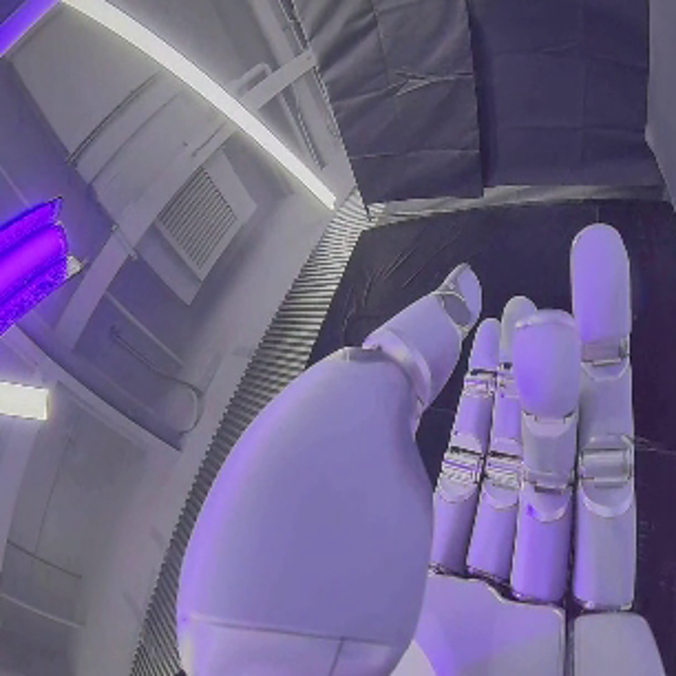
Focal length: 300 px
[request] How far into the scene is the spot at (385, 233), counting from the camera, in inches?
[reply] approx. 56.0 inches
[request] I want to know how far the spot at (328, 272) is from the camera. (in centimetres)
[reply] approx. 148.7 centimetres
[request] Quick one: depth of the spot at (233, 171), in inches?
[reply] approx. 67.9 inches
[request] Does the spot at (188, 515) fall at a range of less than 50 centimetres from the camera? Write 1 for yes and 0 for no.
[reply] 0
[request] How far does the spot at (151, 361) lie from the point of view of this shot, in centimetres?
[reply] approx. 142.7 centimetres
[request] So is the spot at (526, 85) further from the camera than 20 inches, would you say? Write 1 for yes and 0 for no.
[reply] 1
